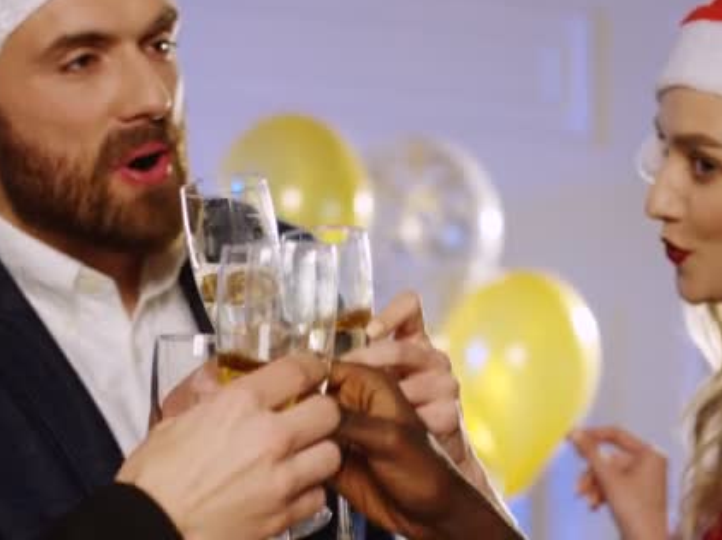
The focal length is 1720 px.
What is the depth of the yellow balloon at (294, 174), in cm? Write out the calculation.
Edge pixels: (246, 129), (368, 225)
Actual span ≈ 32.5 cm
Apparent span = √((368 − 246)² + (225 − 129)²) = 155 px
Distance from the camera = focal length × actual span / apparent span = 1720 × 32.5 / 155 = 360.6 cm
